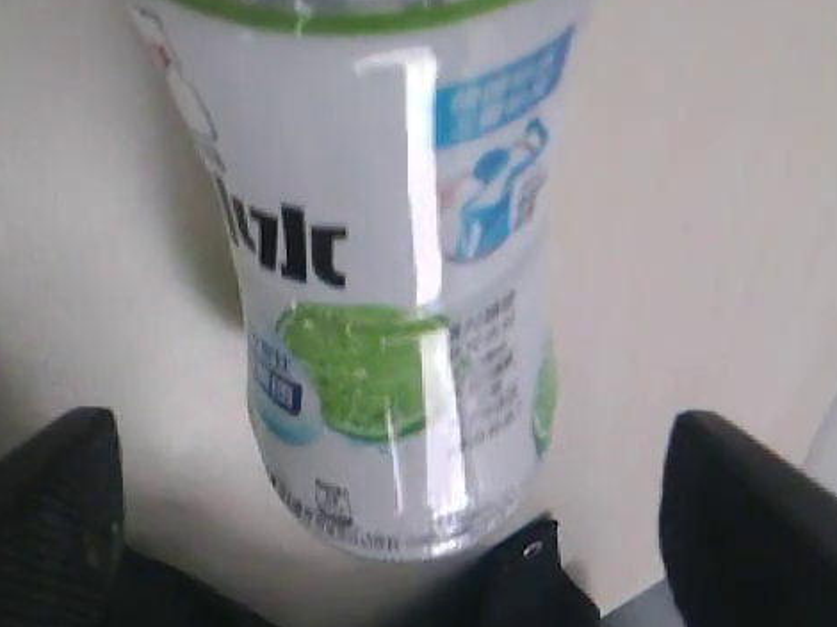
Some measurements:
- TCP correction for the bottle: left: 0.2 inches / up: 2.5 inches
